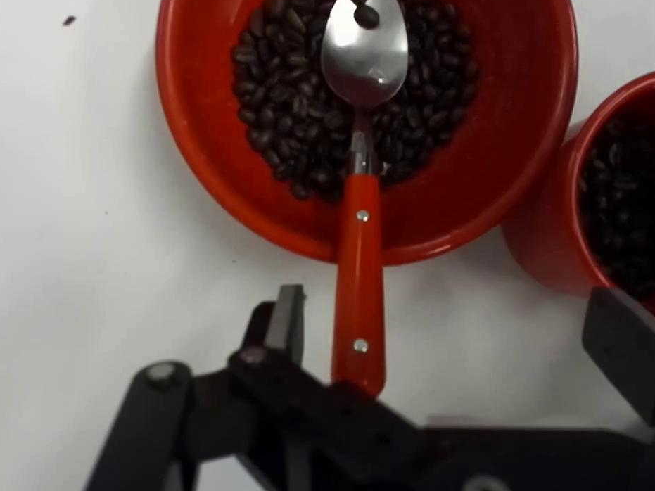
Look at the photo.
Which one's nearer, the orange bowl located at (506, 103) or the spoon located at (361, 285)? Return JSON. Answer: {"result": "spoon"}
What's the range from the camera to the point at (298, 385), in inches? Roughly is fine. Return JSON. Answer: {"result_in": 4}
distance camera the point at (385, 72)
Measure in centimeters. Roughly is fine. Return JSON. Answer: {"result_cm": 23}
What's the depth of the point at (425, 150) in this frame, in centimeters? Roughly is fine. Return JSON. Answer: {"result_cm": 24}
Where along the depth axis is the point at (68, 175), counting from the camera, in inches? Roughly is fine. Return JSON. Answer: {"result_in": 10}
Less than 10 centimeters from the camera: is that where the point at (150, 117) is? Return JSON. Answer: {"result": false}
